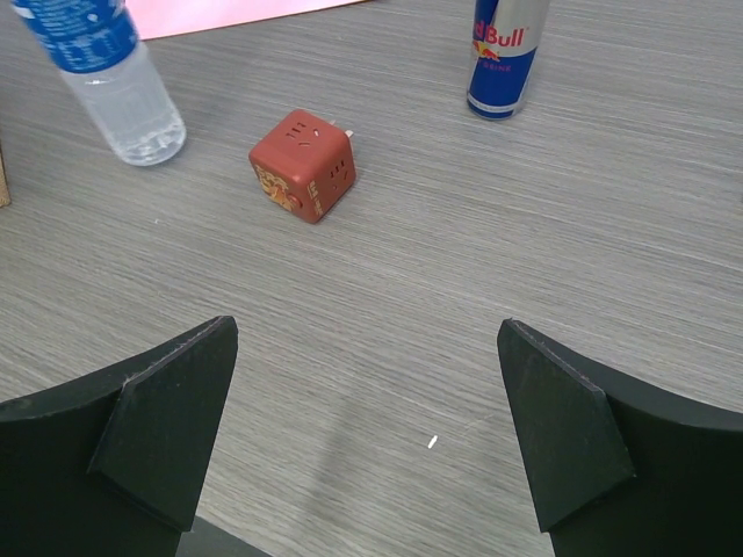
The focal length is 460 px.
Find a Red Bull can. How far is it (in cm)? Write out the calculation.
Location: (506, 34)
Endpoints: (472, 54), (533, 61)
Apparent span = √((533 − 472)² + (61 − 54)²) = 61 px
Physical span ≈ 4.6 cm
Distance = focal length × physical span ÷ apparent span = 460 × 4.6 ÷ 61 = 34.7 cm
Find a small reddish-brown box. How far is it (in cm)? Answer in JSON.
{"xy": [303, 161], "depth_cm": 32.2}
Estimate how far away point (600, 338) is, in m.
0.303
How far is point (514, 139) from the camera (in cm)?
38.8
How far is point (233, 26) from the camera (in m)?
0.496
